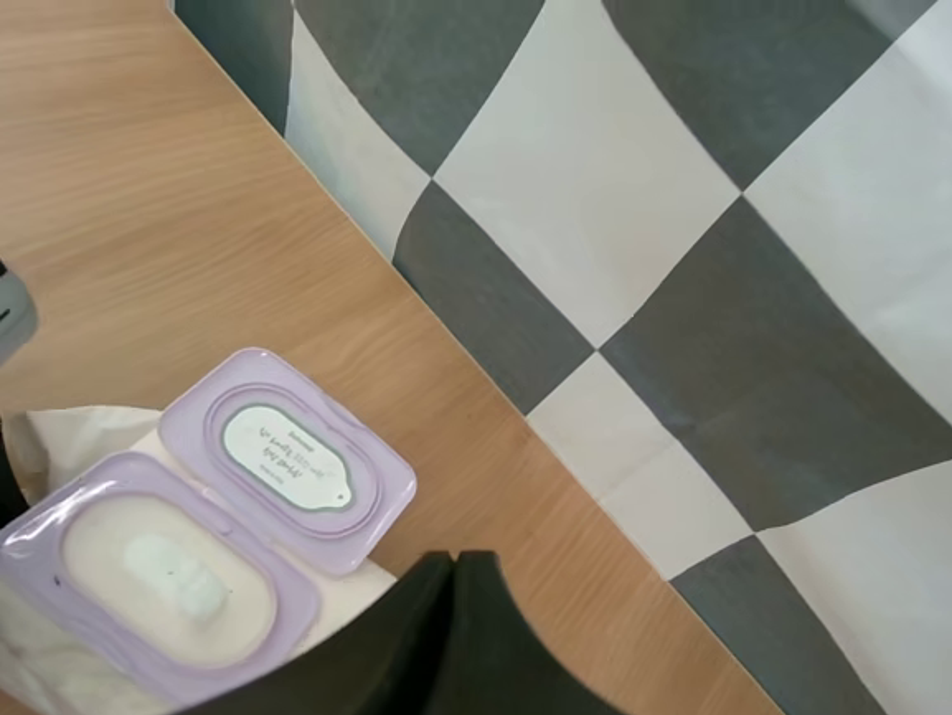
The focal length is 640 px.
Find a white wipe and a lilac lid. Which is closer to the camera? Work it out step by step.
White wipe: pixel (177, 577), depth ≈ 25.0 cm
Lilac lid: pixel (309, 478), depth ≈ 29.8 cm
Compare the depths: 25.0 < 29.8
Closer to the camera: white wipe
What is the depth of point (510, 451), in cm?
44.3
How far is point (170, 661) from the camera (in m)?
0.238
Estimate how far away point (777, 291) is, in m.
0.304
